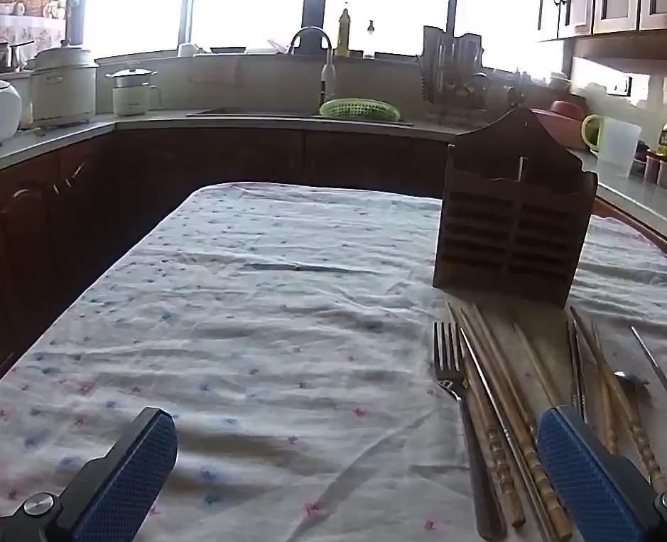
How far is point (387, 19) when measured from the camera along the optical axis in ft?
6.26

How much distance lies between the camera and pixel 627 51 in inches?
52.41

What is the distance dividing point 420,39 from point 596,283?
6.129ft

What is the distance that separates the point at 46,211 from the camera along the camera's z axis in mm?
1140

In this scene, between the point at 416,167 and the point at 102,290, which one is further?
the point at 416,167

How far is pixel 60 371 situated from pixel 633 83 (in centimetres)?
209.9

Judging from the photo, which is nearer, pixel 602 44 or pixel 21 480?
pixel 21 480

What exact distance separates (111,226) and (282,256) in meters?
1.36

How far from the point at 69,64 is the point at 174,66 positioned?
2.148ft

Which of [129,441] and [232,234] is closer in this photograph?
[129,441]

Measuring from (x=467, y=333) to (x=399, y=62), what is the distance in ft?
5.92

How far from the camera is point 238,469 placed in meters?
0.22

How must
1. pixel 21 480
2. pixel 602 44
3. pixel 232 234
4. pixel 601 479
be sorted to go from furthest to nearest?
pixel 602 44 > pixel 232 234 > pixel 21 480 > pixel 601 479

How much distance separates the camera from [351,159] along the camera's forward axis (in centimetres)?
150.2

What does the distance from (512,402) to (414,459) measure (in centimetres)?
9.3

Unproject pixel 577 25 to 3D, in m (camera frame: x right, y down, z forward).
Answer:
(1.000, -1.042, 1.423)

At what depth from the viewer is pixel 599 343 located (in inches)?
14.21

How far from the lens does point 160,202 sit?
1.59 m

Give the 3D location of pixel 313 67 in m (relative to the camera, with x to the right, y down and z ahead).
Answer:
(-0.101, -0.942, 1.887)

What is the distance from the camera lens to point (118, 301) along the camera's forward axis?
38.3 centimetres

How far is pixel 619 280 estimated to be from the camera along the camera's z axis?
0.50 m

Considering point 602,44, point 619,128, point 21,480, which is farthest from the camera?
point 602,44

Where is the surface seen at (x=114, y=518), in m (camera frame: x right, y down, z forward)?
(-0.045, 0.049, 0.070)
